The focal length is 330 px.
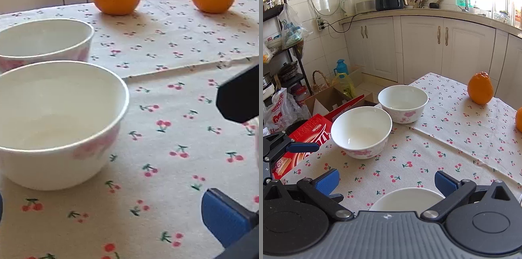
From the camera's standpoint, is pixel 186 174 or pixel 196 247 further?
pixel 186 174

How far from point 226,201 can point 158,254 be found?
7.5cm

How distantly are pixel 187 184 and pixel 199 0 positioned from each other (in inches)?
15.17

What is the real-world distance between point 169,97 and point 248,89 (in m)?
0.190

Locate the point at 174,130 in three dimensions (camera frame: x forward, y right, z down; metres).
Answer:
(0.270, 0.037, 0.001)

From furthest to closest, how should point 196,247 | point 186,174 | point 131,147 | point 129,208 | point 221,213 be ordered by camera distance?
1. point 131,147
2. point 186,174
3. point 129,208
4. point 196,247
5. point 221,213

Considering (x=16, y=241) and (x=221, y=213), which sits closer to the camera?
(x=221, y=213)

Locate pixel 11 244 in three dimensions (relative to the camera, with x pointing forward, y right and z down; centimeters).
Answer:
(18.0, -7.0, 7.1)

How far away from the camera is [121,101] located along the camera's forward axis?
21.8 cm

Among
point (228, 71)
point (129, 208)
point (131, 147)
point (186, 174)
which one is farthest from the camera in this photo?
point (228, 71)

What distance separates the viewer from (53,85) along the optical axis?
25.1 cm

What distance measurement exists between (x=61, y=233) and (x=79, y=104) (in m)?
0.105

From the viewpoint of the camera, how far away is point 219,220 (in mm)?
121

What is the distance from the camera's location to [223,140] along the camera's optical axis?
25.8 cm

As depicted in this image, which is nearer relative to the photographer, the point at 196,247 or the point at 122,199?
the point at 196,247

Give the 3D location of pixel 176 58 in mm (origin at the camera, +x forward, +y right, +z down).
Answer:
(373, 55, -82)

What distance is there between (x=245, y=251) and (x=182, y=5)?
54.5cm

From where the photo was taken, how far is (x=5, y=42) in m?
0.316

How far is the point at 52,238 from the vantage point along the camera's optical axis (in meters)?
0.186

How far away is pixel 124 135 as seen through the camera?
264 millimetres

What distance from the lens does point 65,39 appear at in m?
0.340

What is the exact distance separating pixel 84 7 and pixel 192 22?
0.190 metres

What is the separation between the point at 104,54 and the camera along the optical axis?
38.5 centimetres
